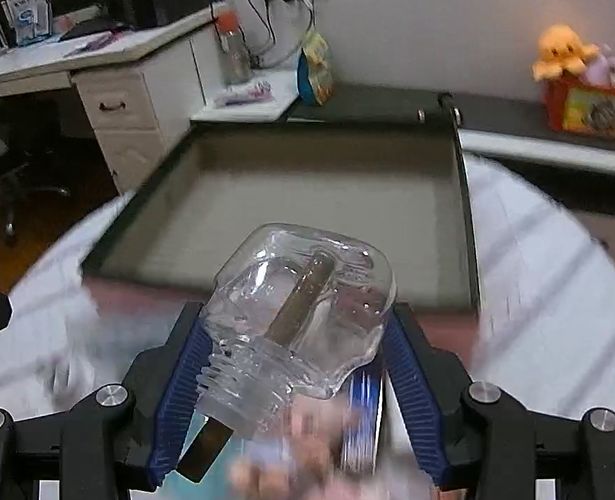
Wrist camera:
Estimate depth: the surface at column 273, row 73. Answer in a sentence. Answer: The surface at column 273, row 73 sits about 143.1 centimetres away.
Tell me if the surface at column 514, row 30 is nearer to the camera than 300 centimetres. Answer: Yes.
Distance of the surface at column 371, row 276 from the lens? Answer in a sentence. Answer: It's 12.8 centimetres away.
